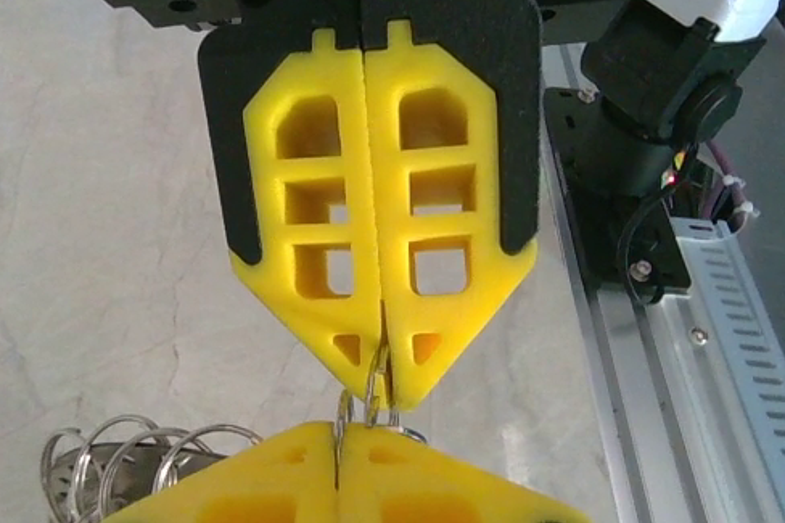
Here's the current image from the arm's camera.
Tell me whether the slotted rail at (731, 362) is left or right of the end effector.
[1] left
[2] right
[2] right
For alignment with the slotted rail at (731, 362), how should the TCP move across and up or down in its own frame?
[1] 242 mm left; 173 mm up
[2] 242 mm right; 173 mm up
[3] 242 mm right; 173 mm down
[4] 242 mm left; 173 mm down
[3] 242 mm right; 173 mm down
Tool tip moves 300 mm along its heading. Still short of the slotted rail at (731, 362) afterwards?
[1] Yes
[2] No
[2] No
